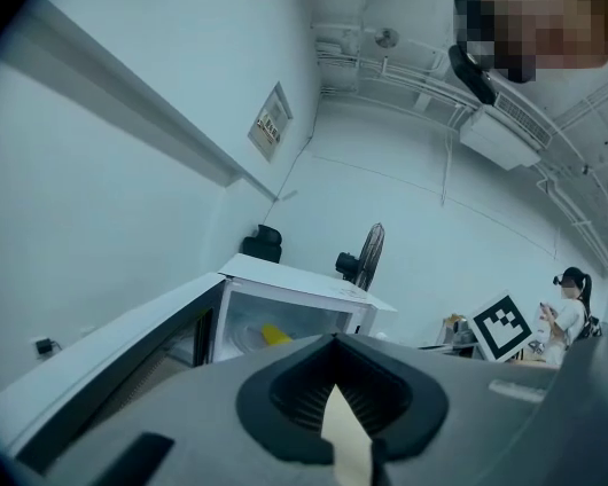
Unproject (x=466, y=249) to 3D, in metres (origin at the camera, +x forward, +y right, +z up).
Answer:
(1.519, 1.902, -0.055)

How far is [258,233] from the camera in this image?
1592 mm

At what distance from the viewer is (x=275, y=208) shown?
1.953 metres

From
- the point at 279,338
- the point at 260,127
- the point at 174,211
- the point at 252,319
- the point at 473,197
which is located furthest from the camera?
the point at 473,197

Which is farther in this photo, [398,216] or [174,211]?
[398,216]

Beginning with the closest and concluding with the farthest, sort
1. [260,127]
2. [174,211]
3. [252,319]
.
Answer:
[252,319] → [174,211] → [260,127]

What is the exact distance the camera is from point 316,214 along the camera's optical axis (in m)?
1.874

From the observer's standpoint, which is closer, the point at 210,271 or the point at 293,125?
the point at 210,271

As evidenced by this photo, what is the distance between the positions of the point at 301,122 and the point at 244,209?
1.139 meters

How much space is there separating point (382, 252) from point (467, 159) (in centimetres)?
173.3

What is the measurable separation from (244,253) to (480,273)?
266.9 centimetres

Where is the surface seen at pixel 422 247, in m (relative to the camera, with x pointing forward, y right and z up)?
(1.637, 1.302, -0.034)

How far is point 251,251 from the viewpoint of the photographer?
60.36 inches

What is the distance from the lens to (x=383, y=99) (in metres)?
1.704

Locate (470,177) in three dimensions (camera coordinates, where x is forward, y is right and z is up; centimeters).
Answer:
(152.0, 206.2, 88.1)

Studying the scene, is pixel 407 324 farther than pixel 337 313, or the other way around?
pixel 407 324

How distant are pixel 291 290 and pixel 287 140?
167.0 cm

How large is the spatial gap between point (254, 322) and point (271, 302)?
9.6cm

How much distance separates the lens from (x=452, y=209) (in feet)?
5.168

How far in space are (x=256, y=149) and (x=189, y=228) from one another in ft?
2.416

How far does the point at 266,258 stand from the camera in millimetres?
1687

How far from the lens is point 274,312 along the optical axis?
1.976 feet

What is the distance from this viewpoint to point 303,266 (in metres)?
1.869
